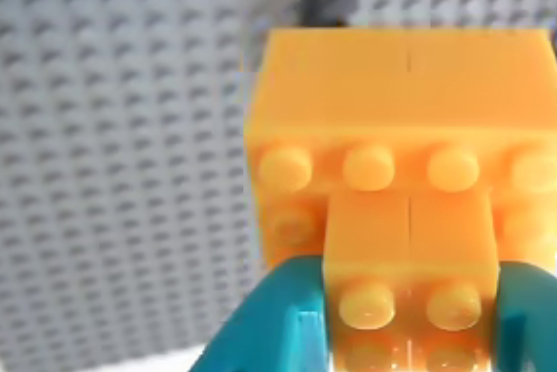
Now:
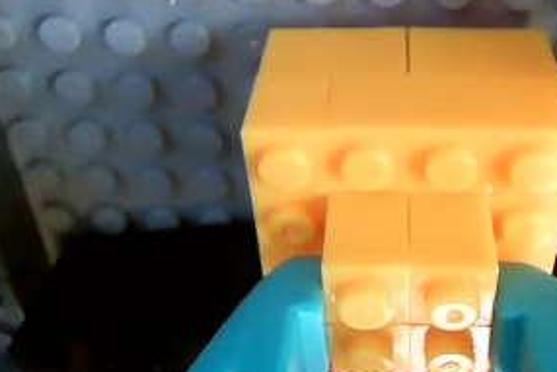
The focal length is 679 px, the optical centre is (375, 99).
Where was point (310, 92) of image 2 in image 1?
moved
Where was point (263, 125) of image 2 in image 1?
moved
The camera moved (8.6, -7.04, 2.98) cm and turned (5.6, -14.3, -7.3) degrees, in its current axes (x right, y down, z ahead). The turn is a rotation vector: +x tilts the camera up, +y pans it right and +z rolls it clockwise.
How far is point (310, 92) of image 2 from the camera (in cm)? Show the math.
In image 1: it moved, so can't triangulate
Depth ≈ 6.8 cm
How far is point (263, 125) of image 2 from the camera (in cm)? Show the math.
In image 1: it moved, so can't triangulate
Depth ≈ 6.4 cm
